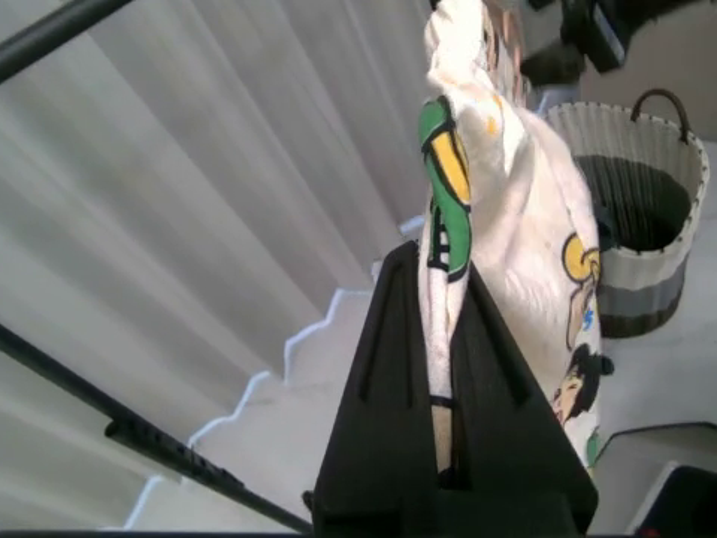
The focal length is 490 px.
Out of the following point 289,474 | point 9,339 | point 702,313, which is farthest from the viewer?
point 289,474

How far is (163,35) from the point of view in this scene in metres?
1.068

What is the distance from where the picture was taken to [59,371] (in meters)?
0.572

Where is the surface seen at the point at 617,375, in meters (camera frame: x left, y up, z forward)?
(-0.624, -0.257, 1.129)

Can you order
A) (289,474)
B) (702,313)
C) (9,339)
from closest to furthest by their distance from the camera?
(9,339)
(702,313)
(289,474)

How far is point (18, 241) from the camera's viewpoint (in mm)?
1058

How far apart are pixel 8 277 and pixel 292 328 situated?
0.766 m

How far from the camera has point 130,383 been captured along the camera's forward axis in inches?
52.52

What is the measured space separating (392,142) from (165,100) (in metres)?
0.681

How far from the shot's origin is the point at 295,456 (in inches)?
53.39

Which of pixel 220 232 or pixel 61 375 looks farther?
pixel 220 232

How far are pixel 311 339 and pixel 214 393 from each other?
13.31 inches

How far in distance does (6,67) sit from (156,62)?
0.619m

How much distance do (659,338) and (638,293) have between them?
0.279 m

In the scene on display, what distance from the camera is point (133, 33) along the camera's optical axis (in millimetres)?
1036

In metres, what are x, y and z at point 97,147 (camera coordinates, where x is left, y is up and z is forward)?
(0.567, 0.266, 1.080)

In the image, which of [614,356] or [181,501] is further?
[181,501]

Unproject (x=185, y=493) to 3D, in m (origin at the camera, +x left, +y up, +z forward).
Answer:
(0.494, -0.648, 1.407)

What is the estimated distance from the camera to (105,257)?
117.5cm

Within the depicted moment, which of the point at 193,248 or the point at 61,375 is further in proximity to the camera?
the point at 193,248

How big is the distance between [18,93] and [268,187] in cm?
57.4

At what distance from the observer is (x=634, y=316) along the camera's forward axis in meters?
1.063

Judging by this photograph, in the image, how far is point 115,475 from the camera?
1.387 m
